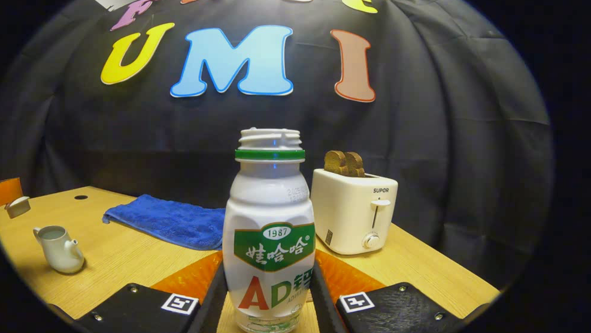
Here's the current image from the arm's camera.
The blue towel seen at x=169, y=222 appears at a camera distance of 12.4 in.
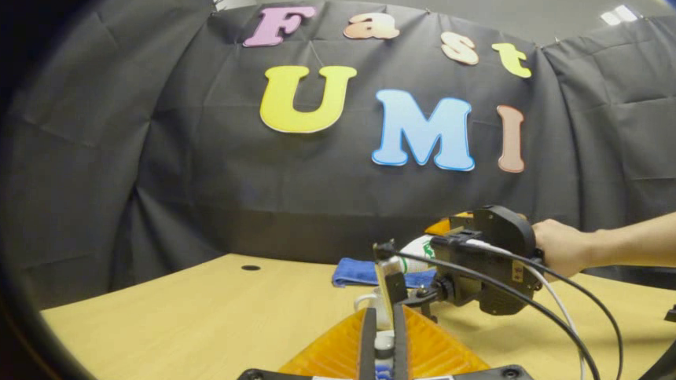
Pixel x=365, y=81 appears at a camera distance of 35.3 in.
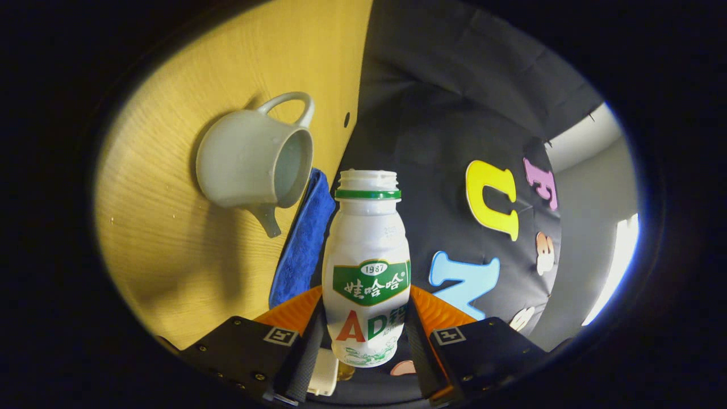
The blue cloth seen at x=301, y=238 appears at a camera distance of 13.2 in.
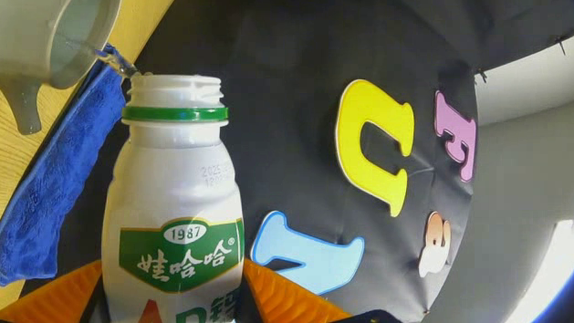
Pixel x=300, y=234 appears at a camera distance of 22.8 in.
